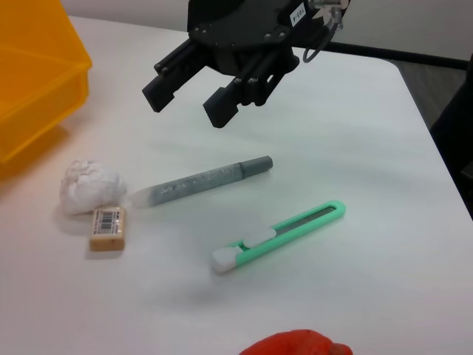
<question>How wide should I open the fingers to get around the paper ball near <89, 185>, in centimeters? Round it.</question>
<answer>5 cm</answer>
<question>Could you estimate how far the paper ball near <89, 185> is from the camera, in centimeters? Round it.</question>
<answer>32 cm</answer>
